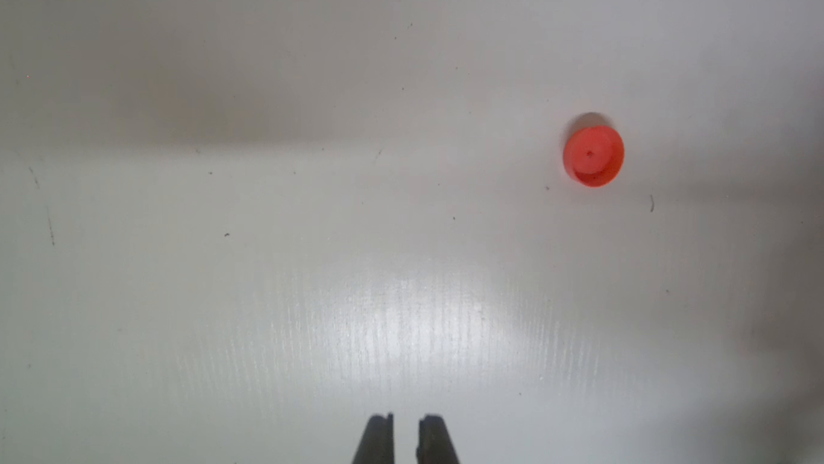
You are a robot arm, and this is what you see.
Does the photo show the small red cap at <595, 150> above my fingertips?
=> yes
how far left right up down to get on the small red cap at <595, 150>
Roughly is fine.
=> 88 mm to the right / 26 mm up
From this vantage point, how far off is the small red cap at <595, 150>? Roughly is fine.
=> approx. 188 mm
